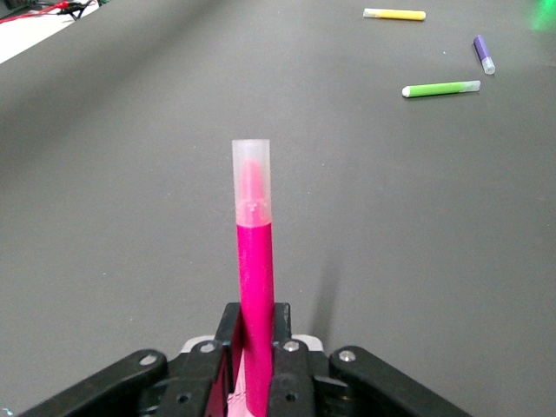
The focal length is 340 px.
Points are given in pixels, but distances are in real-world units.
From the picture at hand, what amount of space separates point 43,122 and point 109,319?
0.308 m

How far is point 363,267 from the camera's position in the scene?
313 mm

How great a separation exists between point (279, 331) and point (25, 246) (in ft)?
0.963

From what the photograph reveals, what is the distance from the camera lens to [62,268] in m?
0.296

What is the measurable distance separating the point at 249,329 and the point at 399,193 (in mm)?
286

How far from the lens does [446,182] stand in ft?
1.293

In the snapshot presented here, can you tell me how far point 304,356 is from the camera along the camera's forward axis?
11.4cm

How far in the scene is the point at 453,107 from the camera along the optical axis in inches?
19.67

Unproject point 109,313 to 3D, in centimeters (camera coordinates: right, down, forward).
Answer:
(-13.9, 8.2, 27.2)

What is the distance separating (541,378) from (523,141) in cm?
32.6

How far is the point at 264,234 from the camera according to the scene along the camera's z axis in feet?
0.444

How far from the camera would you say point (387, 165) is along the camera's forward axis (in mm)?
408

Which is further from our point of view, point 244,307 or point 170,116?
point 170,116

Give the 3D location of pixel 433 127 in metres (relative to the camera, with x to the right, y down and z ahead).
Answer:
(0.212, -0.118, 0.464)

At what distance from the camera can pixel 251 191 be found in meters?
0.131

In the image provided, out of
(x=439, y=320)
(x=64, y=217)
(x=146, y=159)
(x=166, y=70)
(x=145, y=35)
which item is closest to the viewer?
(x=439, y=320)

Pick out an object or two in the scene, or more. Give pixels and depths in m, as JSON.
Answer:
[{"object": "pink marker", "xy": [255, 287], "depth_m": 0.138}]

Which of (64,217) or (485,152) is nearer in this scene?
(64,217)
